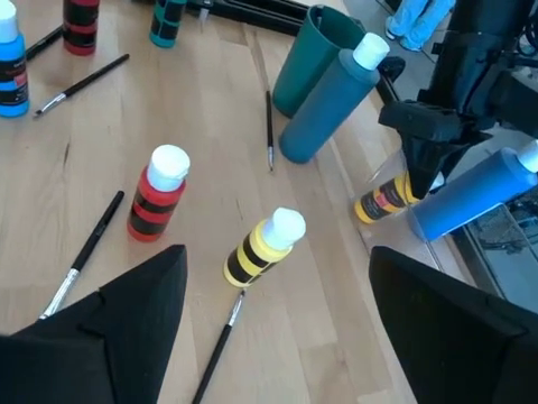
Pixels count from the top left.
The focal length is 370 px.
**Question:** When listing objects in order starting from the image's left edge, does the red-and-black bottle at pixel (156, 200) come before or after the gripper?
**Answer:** before

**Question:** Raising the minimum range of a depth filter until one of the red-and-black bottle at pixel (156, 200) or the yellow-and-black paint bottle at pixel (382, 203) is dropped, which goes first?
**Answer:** the red-and-black bottle

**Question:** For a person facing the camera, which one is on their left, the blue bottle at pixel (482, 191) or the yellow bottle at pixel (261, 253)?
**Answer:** the blue bottle

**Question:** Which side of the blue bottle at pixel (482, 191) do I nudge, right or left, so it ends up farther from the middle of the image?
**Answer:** left

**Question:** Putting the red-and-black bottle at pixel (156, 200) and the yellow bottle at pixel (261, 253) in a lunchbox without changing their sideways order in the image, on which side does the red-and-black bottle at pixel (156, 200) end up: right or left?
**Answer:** left

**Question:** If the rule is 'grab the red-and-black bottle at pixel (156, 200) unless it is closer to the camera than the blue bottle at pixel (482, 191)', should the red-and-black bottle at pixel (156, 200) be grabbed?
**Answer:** no

